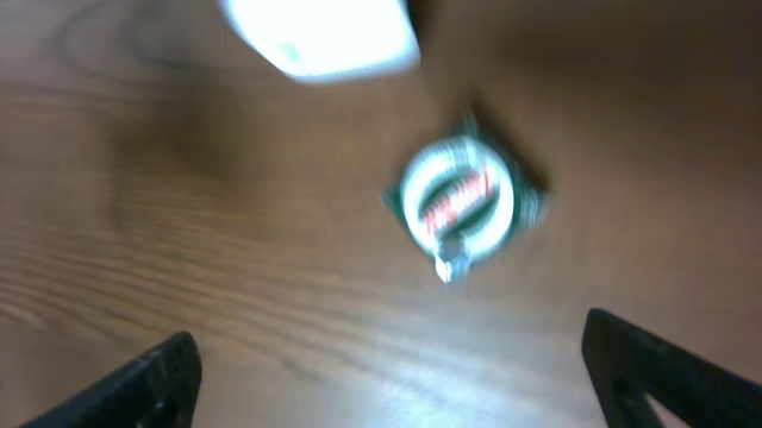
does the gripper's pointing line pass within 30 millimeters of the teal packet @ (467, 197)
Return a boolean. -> false
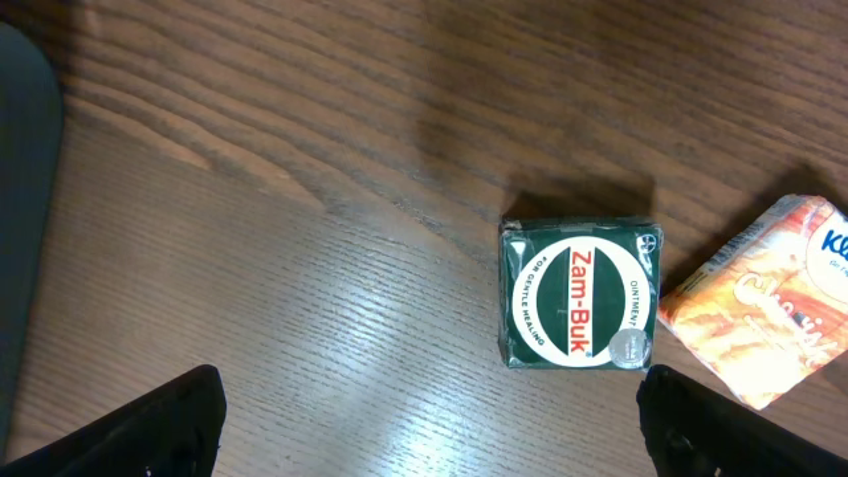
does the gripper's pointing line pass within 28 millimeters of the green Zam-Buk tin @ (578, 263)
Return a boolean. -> false
